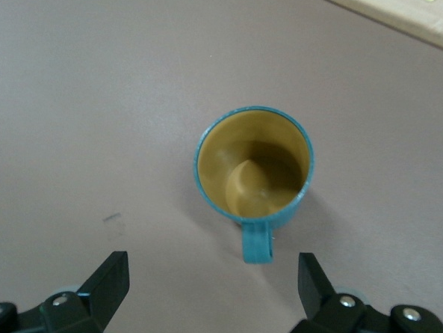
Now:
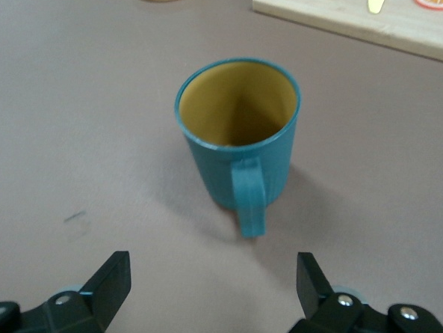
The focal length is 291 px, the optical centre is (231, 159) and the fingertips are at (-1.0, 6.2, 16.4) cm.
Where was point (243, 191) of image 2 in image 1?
[250, 246]
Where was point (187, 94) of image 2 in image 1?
[206, 142]
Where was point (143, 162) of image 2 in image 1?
[169, 168]
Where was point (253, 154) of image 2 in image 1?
[262, 222]
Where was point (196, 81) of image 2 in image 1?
[215, 129]
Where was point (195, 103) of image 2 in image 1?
[213, 146]
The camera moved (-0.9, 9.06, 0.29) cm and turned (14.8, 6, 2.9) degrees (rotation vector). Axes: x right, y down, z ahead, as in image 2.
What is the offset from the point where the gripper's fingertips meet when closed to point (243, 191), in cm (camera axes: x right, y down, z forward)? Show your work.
Same point in image 1: (250, 246)
Lens distortion: small
Without the rotation = (250, 246) rotated by (-14.8, -6, -2.9) degrees = (227, 336)
Disparity in y = 336 - 191 = 145 px
Pixels from centre = 336 - 159 = 177 px
Depth = (focal length * move down - pixels from centre * move ahead) / disparity = (291 * 9.06 - 177 * 0.29) / 145 = (2636.46 - 51.33) / 145 = 2585.13 / 145 = 17.8 cm
Right of the camera = (x - centre x) * depth / focal length = (243 - 231) * 17.8 / 291 = 0.7 cm
Down from the camera = (y - centre y) * depth / focal length = (191 - 159) * 17.8 / 291 = 2.0 cm
Offset = (right, down, depth) - fingertips = (0.7, 2.0, 17.8) - (-1.0, 6.2, 16.4) = (1.7, -4.2, 1.4) cm
Between the fingers? no
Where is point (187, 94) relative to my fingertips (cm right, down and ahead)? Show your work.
Same point in image 1: (206, 142)
Lens distortion: small
Without the rotation = (206, 142) rotated by (-14.8, -6, -2.9) degrees = (175, 220)
Disparity in y = 220 - 94 = 126 px
Pixels from centre = 220 - 159 = 61 px
Depth = (focal length * move down - pixels from centre * move ahead) / disparity = (291 * 9.06 - 61 * 0.29) / 126 = (2636.46 - 17.69) / 126 = 2618.77 / 126 = 20.8 cm
Right of the camera = (x - centre x) * depth / focal length = (187 - 231) * 20.8 / 291 = -3.1 cm
Down from the camera = (y - centre y) * depth / focal length = (94 - 159) * 20.8 / 291 = -4.6 cm
Offset = (right, down, depth) - fingertips = (-3.1, -4.6, 20.8) - (-1.0, 6.2, 16.4) = (-2.1, -10.8, 4.4) cm
Between the fingers? no
